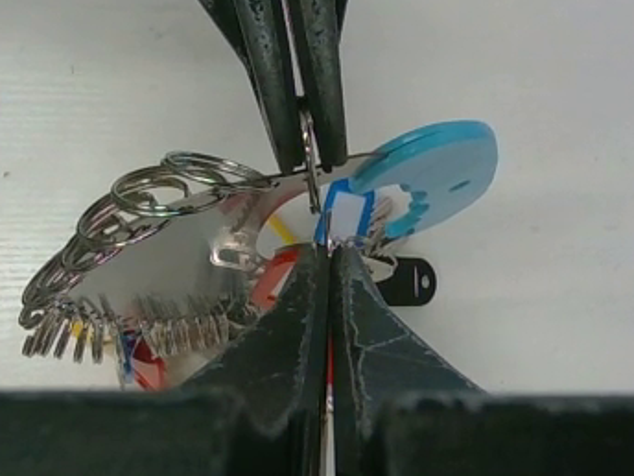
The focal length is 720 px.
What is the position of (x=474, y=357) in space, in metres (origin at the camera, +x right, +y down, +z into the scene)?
(0.072, 0.054, 0.331)

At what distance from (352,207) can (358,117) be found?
7.98 inches

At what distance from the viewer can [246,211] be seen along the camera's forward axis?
0.516ft

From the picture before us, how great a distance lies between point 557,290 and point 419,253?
0.236ft

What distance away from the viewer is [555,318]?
1.132ft

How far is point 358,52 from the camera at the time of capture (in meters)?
0.368

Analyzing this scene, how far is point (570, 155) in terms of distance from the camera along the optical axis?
37.5 centimetres

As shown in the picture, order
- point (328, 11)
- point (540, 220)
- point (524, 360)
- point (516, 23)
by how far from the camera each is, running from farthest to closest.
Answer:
point (516, 23)
point (540, 220)
point (524, 360)
point (328, 11)

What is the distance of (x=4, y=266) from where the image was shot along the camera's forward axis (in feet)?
0.989

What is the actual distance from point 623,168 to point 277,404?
353mm

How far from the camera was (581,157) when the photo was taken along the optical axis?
376mm

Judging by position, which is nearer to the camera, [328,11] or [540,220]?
[328,11]

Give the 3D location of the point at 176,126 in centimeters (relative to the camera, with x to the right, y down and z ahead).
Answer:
(-6.6, -5.2, 33.6)

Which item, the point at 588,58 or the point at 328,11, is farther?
the point at 588,58

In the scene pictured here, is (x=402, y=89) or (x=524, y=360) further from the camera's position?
(x=402, y=89)

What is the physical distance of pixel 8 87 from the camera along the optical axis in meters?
0.324

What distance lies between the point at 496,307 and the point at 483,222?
0.042m

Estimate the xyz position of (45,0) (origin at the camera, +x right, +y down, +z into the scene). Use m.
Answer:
(-0.130, -0.114, 0.340)

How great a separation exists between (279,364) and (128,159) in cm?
25.6

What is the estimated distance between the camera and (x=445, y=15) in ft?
1.266

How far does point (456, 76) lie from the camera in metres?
0.375

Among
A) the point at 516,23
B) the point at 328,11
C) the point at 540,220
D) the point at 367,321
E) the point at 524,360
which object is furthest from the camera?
the point at 516,23
